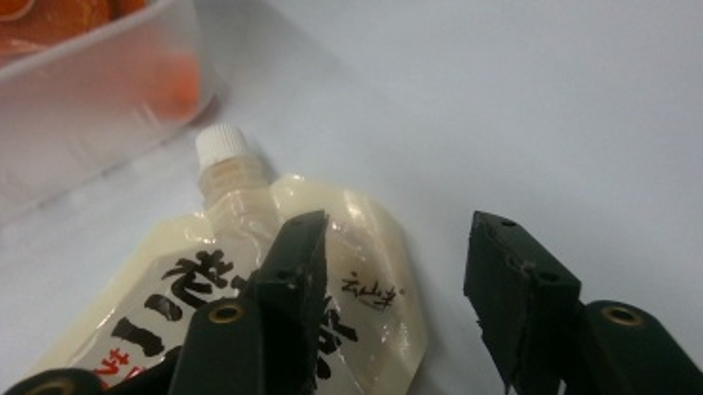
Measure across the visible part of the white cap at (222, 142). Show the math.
Actual size ≈ 1.6 cm
Endpoints: (197, 152), (241, 135)
Size in pixels = √((241 − 197)² + (152 − 135)²) = 47 px
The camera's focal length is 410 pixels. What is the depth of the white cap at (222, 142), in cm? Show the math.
Distance = focal length × actual size / size in pixels = 410 × 1.6 / 47 = 14.0 cm
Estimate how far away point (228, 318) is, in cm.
6.9
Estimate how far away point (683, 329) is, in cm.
11.1
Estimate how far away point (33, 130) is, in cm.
13.1
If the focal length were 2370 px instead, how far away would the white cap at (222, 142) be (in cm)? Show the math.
Distance = focal length × actual size / size in pixels = 2370 × 1.6 / 47 = 80.7 cm
